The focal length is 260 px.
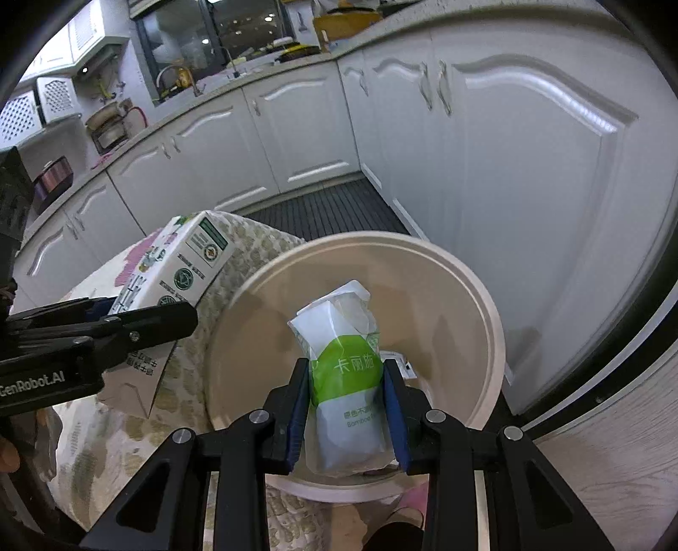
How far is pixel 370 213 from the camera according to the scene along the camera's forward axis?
109.1 centimetres

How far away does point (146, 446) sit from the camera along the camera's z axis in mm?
108

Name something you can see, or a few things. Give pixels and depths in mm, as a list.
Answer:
- bin (475, 305): 211 mm
- tissue pack (345, 382): 95 mm

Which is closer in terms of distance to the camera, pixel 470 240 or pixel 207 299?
pixel 207 299

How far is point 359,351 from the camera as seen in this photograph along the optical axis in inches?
4.01

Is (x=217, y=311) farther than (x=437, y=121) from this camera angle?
No

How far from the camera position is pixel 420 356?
0.380 metres

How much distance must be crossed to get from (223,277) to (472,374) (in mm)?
271

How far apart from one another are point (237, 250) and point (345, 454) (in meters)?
0.298

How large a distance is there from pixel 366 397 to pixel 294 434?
3.1 cm

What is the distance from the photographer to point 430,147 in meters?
0.489

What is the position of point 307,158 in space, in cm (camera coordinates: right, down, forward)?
(-17.6, -75.1, 122.2)

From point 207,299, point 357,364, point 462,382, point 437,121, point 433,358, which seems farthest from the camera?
point 437,121

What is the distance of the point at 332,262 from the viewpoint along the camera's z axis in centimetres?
30.8

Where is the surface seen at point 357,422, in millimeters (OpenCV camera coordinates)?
(6, 44, 89)

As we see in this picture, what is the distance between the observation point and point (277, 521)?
0.145 meters

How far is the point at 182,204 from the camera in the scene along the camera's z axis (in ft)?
4.024

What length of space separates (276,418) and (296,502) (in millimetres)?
167
